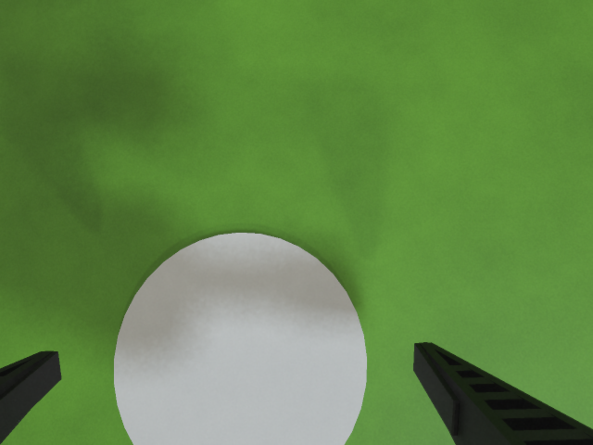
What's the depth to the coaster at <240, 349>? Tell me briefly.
The depth at the coaster at <240, 349> is 5.7 inches.
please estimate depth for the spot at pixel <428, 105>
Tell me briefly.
The depth of the spot at pixel <428, 105> is 6.4 inches.
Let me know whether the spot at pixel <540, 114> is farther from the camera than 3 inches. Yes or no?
Yes.
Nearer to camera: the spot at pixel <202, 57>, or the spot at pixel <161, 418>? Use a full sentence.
Looking at the spot at pixel <202, 57> and the spot at pixel <161, 418>, what sits nearer the lens is the spot at pixel <161, 418>.
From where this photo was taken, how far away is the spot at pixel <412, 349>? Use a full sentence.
The spot at pixel <412, 349> lies at roughly 5.6 inches from the camera.
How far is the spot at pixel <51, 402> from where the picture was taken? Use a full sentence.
The camera is separated from the spot at pixel <51, 402> by 6.0 inches.
